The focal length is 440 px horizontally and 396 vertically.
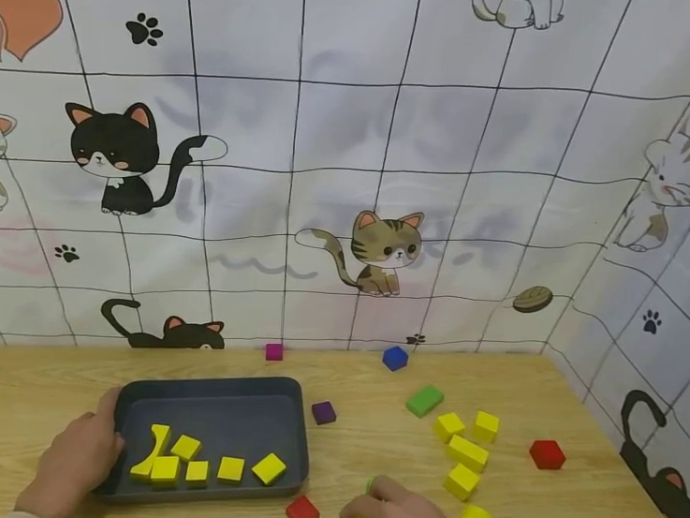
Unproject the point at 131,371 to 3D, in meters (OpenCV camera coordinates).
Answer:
(-0.350, 0.206, 0.703)

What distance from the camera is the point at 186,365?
72.6 cm

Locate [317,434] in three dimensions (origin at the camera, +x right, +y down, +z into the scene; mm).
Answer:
(-41, 283, 648)

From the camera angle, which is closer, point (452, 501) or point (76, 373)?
point (452, 501)

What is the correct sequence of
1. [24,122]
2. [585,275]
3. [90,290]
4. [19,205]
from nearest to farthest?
1. [24,122]
2. [19,205]
3. [90,290]
4. [585,275]

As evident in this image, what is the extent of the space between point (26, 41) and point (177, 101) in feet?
0.52

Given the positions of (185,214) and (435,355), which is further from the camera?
(435,355)

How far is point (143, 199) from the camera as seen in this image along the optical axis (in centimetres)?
56.9

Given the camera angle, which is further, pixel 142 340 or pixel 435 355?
pixel 435 355

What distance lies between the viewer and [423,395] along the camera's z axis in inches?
28.69

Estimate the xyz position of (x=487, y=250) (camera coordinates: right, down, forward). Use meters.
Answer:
(0.216, -0.016, 0.706)

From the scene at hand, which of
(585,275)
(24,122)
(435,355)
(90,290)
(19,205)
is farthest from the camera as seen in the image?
(435,355)

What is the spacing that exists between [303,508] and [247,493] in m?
0.07

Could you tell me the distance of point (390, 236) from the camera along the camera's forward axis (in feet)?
2.13

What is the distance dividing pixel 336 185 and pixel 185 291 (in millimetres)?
302

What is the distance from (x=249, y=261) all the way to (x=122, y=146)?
24.5 cm

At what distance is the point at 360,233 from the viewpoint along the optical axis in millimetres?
643

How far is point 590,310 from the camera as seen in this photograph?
0.74m

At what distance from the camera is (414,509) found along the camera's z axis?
0.42 m

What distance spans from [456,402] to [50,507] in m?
0.56

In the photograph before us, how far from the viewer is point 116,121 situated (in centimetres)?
49.8

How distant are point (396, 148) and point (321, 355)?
0.42 metres

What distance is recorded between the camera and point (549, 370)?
0.84m
